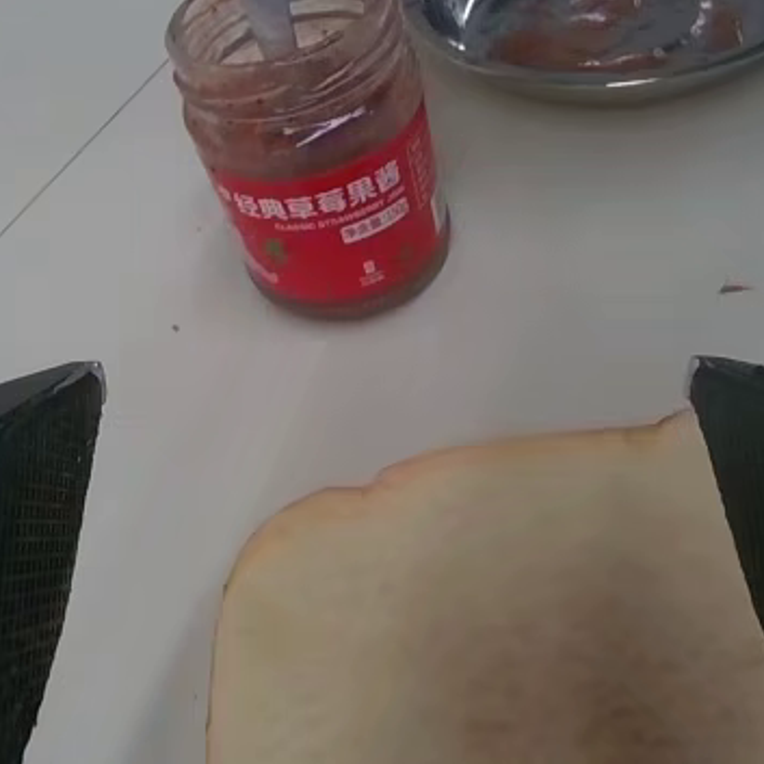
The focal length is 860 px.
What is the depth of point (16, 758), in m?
0.073
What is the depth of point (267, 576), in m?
0.168
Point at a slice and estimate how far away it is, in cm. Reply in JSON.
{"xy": [503, 633], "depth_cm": 15.2}
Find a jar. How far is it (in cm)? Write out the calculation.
Location: (314, 139)
Edge pixels: (206, 170), (424, 103)
Size in pixels = sqrt((424 - 206)**2 + (170 - 103)**2) = 228 px
Physical size ~ 5.2 cm
Distance = focal length * physical size / size in pixels = 860 * 5.2 / 228 = 19.6 cm
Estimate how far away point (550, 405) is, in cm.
19.4
